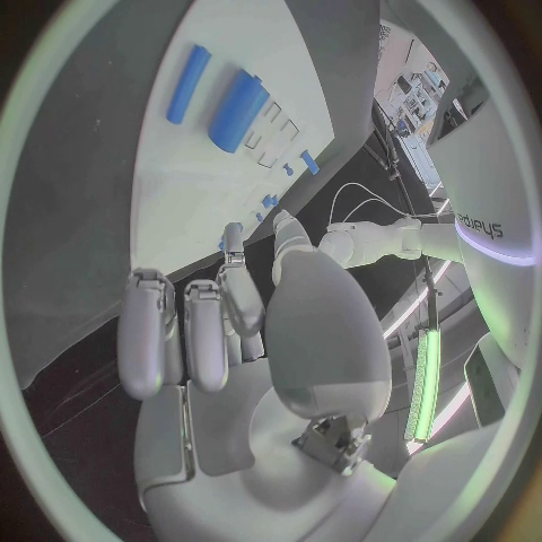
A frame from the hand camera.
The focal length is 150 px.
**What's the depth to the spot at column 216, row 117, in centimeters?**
Approx. 11.0 cm.

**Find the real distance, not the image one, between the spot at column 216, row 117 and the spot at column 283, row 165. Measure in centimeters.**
Approx. 19.5 cm.

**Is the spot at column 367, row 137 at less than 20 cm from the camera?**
No.

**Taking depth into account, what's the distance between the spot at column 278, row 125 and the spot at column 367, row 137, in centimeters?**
Approx. 60.8 cm.

